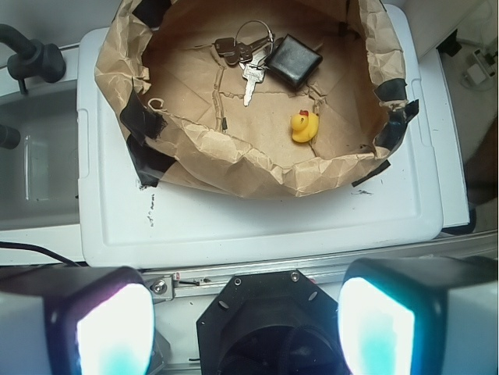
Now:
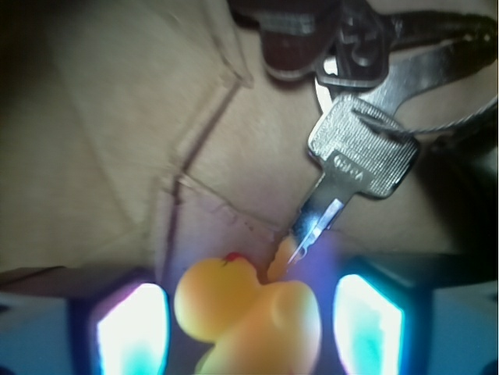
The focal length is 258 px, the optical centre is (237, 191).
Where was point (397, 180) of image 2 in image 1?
[263, 77]
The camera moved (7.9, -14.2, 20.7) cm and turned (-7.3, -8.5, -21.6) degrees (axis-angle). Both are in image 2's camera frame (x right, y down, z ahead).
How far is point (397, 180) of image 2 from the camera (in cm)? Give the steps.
Same point in image 1: (263, 77)
Lens distortion: small
With the camera's turn undone = (263, 77) rotated by (7.3, 8.5, 21.6) degrees = (356, 58)
Disparity in y = 58 − 180 = -122 px
Pixels from centre = 58 − 191 = -133 px
Depth = (focal length × move down − pixels from centre × move ahead) / disparity = (258 × (-14.2) − (-133) × 20.7) / (-122) = (-3663.6 − (-2753.1)) / (-122) = -910.5 / (-122) = 7.5 cm
